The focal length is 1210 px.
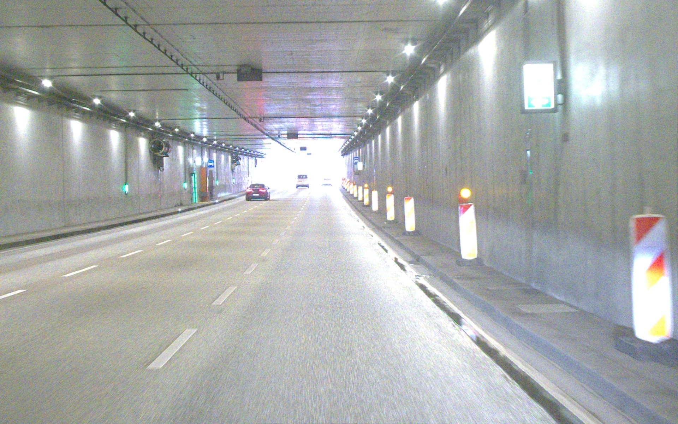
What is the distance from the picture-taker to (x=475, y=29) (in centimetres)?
2323

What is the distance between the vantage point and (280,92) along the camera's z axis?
45934 millimetres

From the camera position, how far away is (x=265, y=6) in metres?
23.7

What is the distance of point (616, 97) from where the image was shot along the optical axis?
12.8 m

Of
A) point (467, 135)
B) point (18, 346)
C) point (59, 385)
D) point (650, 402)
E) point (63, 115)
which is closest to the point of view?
point (650, 402)

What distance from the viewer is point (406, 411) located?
8.80 meters

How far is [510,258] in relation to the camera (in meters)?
20.4

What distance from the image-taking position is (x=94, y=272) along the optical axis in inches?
899

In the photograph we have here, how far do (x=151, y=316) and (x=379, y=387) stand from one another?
235 inches

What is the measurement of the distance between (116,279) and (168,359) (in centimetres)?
1063

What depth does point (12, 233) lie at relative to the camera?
35551mm

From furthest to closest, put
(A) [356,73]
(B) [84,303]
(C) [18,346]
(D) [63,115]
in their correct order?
(D) [63,115] → (A) [356,73] → (B) [84,303] → (C) [18,346]

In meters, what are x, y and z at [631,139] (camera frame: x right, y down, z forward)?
(2.98, -0.69, 12.24)

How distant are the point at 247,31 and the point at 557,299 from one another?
43.3ft

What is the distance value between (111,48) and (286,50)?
455cm

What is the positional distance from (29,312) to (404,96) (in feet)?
104

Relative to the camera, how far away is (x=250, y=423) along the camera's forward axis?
26.9 feet

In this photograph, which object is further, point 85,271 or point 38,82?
point 38,82

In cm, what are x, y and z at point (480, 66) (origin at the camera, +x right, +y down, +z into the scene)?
(293, -285, 2470)

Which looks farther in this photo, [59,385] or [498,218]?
[498,218]

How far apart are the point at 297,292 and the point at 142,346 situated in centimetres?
698

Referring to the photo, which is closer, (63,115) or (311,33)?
(311,33)

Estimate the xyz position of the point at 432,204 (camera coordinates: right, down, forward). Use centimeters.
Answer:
(296, -10, 3732)
